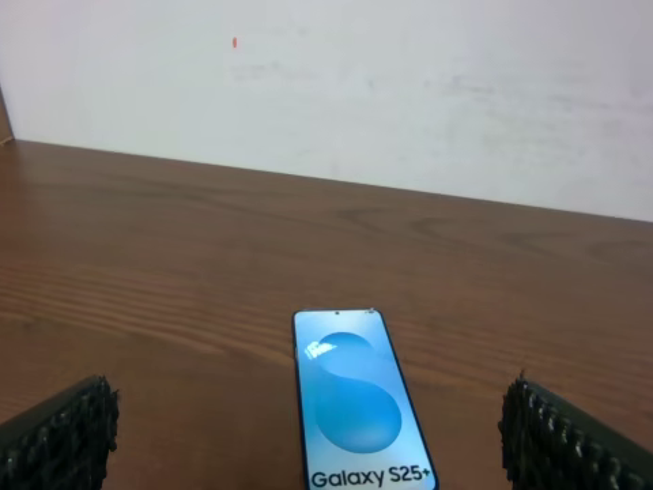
What's the z-distance of point 321,354 from the camera?
A) 151.8 cm
B) 70.2 cm
C) 32.4 cm
D) 328.2 cm
=> C) 32.4 cm
what depth is point 578,59 at
A) 179.9 cm
B) 51.0 cm
C) 338.0 cm
D) 95.8 cm
=> B) 51.0 cm
Give me the range from the camera to point 19,222.
A) 22.0 cm
B) 10.7 cm
C) 45.5 cm
=> C) 45.5 cm
How far do you reckon point 27,127 is from point 329,423?
A) 123.3 cm
B) 64.8 cm
=> B) 64.8 cm
Point 240,298 — depth?
A) 38.3 cm
B) 20.1 cm
=> A) 38.3 cm
Work out how far point 259,419 is from point 19,222.
A) 25.3 cm
B) 35.8 cm
C) 50.7 cm
=> B) 35.8 cm
From the camera's point of view, is point 27,127 more than 100 cm away?
A) No
B) Yes
=> A) No
